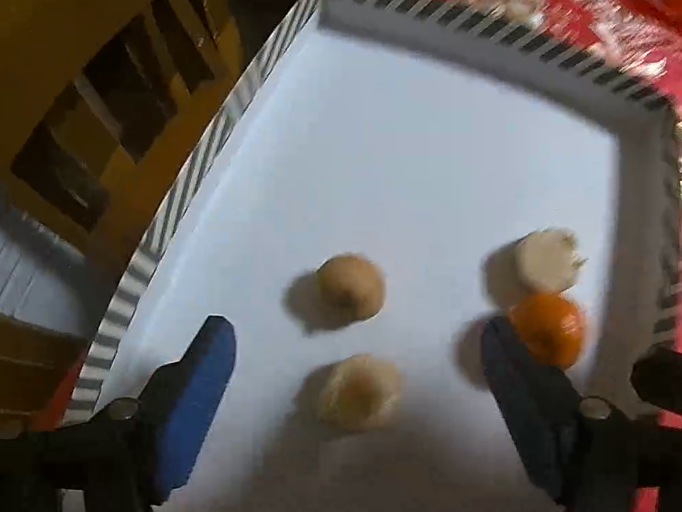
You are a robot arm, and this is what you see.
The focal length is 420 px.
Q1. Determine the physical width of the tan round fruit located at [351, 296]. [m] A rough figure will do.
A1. around 0.03 m

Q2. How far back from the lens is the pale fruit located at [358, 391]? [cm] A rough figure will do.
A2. around 15 cm

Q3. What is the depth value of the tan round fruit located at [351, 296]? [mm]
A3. around 158 mm

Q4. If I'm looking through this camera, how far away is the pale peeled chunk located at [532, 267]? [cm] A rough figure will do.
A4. around 17 cm

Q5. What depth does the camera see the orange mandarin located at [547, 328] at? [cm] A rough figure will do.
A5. around 15 cm

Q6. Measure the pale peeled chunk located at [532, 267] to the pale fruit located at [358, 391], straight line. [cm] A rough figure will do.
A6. around 9 cm

